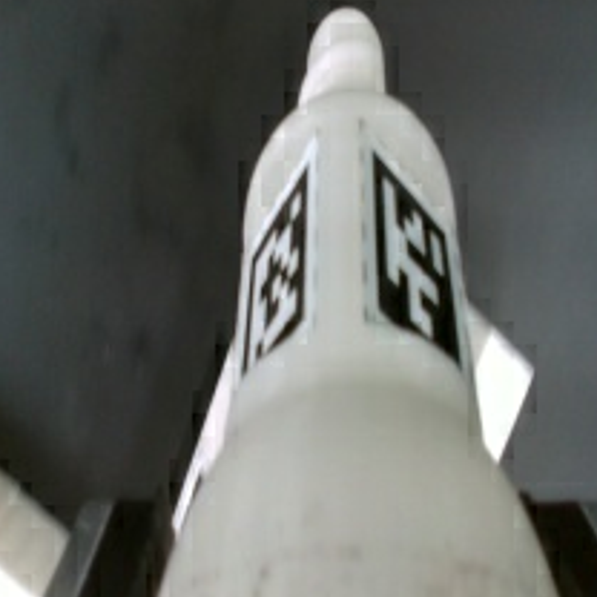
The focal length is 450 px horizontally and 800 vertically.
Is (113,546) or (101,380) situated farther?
(101,380)

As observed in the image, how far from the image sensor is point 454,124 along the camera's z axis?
0.199 m

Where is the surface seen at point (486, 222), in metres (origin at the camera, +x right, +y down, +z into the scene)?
(0.085, -0.019, 0.203)

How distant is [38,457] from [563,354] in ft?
0.802

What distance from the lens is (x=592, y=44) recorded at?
0.195 m

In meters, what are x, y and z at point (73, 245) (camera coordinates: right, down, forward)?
(-0.099, -0.013, 0.203)

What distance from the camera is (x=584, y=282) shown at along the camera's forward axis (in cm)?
20.5

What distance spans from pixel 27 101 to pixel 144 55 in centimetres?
5.1

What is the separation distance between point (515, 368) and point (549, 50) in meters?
0.083

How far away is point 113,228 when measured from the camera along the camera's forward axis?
0.664 ft

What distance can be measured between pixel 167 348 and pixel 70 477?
5.8 cm

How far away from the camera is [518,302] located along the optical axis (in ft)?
0.677

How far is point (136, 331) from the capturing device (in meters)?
0.207

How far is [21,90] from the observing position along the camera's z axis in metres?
0.197

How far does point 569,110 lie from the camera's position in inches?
7.80

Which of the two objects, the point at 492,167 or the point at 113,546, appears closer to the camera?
the point at 113,546

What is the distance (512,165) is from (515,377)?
0.057 metres

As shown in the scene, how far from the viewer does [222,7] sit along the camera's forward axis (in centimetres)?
19.4

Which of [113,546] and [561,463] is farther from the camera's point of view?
[561,463]

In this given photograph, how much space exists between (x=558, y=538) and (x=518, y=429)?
0.151 meters

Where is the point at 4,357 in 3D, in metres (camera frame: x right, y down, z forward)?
(-0.132, 0.015, 0.208)
